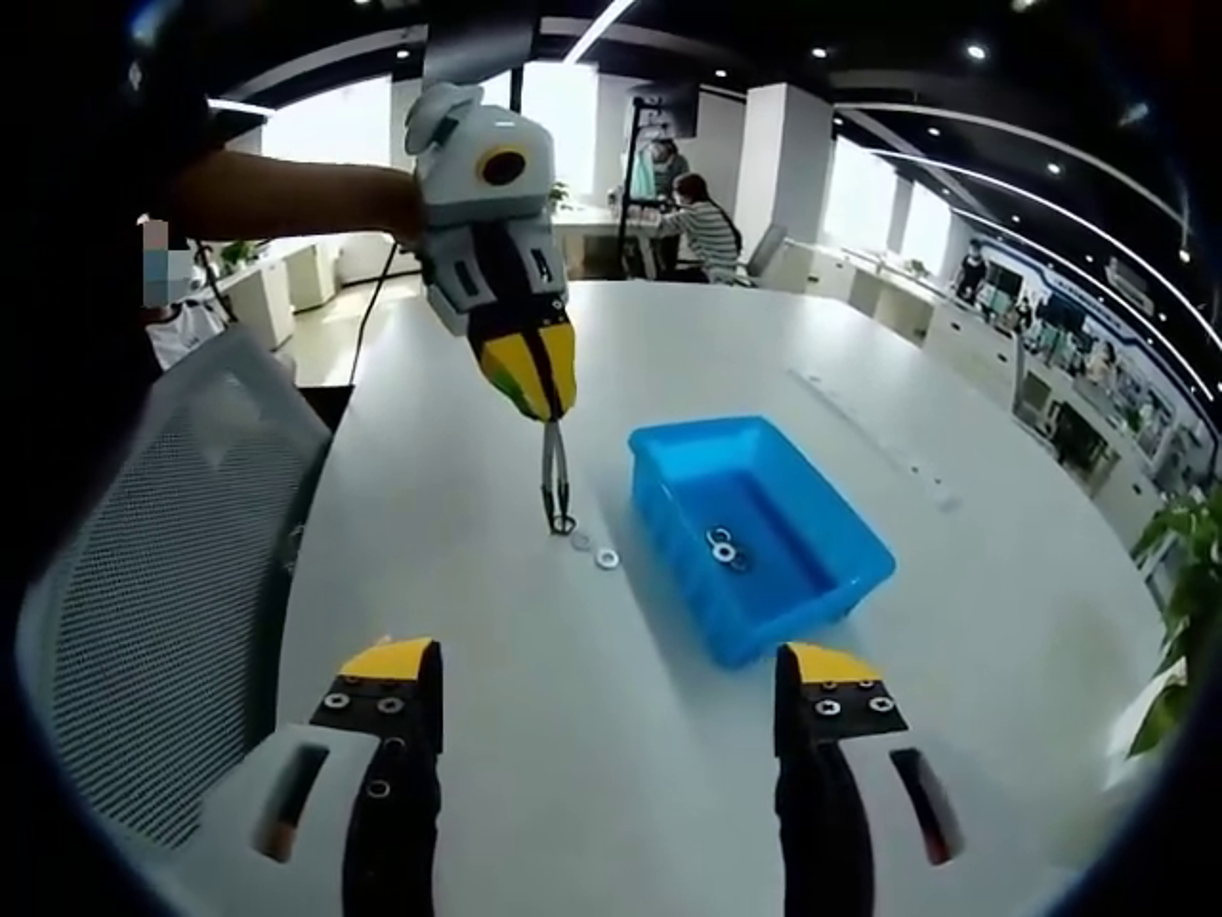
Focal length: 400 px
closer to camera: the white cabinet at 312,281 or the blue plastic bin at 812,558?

The blue plastic bin is closer.

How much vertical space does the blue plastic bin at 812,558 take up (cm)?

I'd say 5.3 centimeters.

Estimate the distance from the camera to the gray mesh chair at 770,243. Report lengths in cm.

Around 184.9 centimeters.

